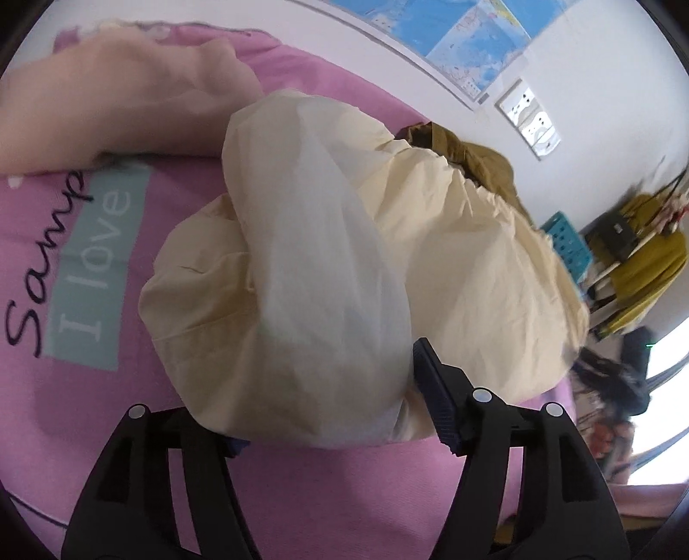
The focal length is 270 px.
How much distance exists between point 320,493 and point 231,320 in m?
0.104

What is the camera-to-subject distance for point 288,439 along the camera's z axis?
69mm

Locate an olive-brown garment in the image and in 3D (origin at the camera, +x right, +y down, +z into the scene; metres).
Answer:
(470, 159), at (0.203, -0.193, 0.364)

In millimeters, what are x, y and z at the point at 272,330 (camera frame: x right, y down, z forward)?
(-19, 14, 68)

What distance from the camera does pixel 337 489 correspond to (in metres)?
0.109

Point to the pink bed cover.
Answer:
(107, 388)

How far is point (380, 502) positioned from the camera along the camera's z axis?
114 millimetres

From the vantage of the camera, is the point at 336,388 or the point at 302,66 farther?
the point at 302,66

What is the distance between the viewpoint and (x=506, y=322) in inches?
5.36

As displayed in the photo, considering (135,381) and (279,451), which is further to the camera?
(279,451)

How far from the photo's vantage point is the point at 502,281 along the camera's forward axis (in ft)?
0.475

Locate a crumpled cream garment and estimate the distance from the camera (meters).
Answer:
[452, 259], 0.144 meters

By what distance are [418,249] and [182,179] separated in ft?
0.534

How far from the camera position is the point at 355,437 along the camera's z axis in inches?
3.19

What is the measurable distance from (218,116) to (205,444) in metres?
0.193

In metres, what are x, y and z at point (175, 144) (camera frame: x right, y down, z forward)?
(-0.118, -0.093, 0.139)

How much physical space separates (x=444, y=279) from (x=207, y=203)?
0.505ft

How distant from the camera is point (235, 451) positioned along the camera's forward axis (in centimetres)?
6.2

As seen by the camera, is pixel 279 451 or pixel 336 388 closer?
pixel 336 388

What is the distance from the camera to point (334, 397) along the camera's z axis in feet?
0.248

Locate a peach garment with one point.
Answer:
(129, 94)
